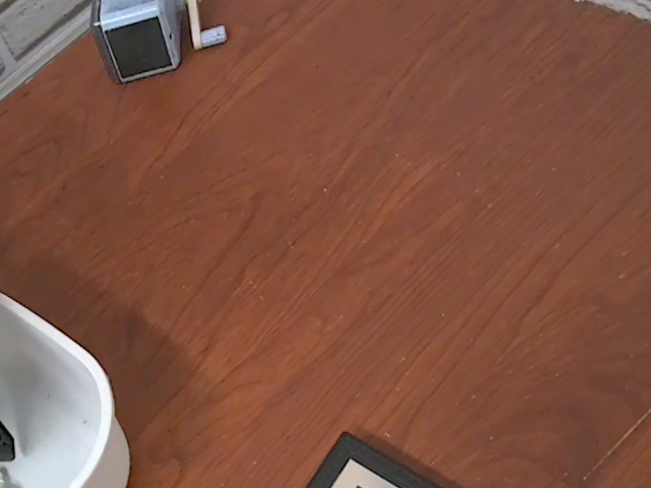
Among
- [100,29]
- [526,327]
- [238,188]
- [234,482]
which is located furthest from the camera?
[100,29]

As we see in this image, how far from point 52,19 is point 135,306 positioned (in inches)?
15.16

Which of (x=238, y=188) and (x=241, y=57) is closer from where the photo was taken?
(x=238, y=188)

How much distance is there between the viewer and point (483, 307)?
40.8 centimetres

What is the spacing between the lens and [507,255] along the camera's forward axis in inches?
16.86

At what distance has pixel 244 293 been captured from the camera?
0.430 m

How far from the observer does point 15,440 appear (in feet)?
1.175

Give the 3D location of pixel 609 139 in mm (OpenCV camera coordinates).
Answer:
(161, -53, 473)

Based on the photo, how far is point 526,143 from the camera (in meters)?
0.478

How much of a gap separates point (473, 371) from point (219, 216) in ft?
0.628

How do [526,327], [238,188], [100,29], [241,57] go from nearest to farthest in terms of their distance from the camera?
[526,327], [238,188], [100,29], [241,57]

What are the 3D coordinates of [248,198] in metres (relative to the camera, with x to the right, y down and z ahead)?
(-0.056, -0.027, 0.478)

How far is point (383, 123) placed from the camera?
50.5cm

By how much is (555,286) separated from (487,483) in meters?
0.117

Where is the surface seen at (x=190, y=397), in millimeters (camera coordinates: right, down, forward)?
(-80, 83, 387)

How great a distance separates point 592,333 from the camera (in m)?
0.393

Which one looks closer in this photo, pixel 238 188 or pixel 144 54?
pixel 238 188

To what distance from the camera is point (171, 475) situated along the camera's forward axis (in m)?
0.357

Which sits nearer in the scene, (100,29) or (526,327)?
(526,327)

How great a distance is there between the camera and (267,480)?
0.353m

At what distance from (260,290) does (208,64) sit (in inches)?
8.66

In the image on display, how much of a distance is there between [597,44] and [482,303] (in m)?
0.206

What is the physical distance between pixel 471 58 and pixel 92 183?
11.02 inches
